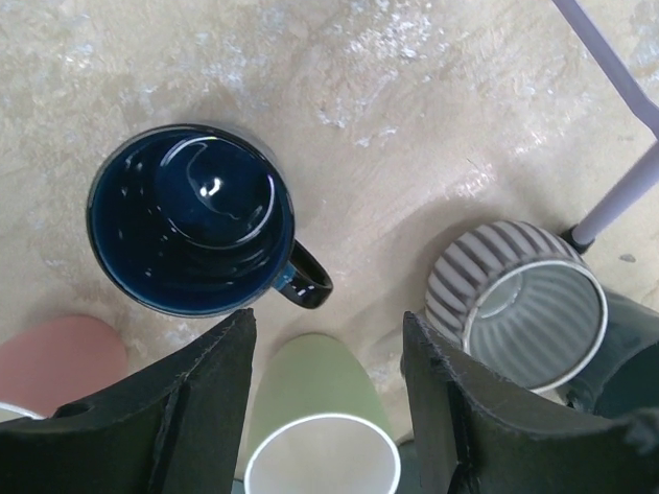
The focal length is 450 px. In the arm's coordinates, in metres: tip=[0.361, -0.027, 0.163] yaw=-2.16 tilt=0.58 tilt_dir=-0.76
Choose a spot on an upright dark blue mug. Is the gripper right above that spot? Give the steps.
Upright dark blue mug: pixel (190, 217)
Spot straight below the gripper: (312, 221)
Error right in the picture ~ -0.073 m
Error up in the picture ~ 0.007 m
Picture right, in the arm's axes = (cos(yaw), sin(yaw)) = (cos(-2.16), sin(-2.16)) = (-0.556, -0.831)
Picture up, in the arm's axes = (-sin(yaw), cos(yaw)) = (0.831, -0.556)
Move = error right * picture right + error up * picture up = -0.073 * (-0.556, -0.831) + 0.007 * (0.831, -0.556) = (0.046, 0.057) m
Target = tip + move = (0.361, -0.027) + (0.046, 0.057) = (0.407, 0.030) m
Distance to move = sqrt(0.046**2 + 0.057**2) = 0.073 m
Lined up (within 0.02 m)? 0.073 >= 0.02, so no
